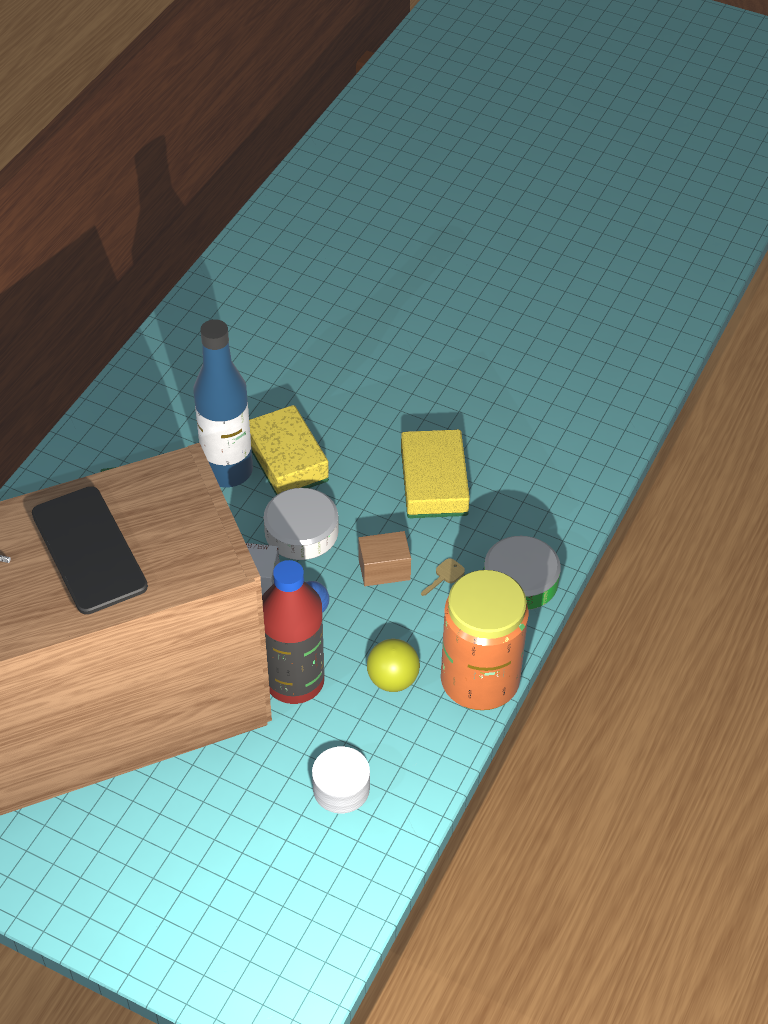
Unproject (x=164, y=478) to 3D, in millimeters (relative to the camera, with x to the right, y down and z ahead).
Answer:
(-217, -33, 1665)

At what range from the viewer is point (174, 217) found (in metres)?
2.410

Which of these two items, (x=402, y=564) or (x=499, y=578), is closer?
(x=499, y=578)

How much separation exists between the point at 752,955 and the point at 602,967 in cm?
21.6

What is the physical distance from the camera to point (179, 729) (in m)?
1.721

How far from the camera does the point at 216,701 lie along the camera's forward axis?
170.9 cm

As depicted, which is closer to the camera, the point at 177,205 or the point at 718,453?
the point at 177,205

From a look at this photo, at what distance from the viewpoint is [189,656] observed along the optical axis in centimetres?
163.3

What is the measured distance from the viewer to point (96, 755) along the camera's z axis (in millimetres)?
1697

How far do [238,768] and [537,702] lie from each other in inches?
39.17

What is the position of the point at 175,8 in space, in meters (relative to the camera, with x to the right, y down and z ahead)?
(-0.275, -0.663, 2.218)

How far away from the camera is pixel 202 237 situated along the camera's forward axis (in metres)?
2.515

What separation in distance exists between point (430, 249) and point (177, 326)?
1.181ft

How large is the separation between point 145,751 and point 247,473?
1.317ft

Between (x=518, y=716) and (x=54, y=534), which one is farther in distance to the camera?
(x=518, y=716)

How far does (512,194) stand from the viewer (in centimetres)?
233.0

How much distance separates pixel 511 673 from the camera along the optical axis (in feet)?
5.747

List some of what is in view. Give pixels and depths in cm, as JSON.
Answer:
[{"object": "block", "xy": [384, 558], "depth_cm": 187.1}, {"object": "bottle", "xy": [222, 409], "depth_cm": 188.5}]
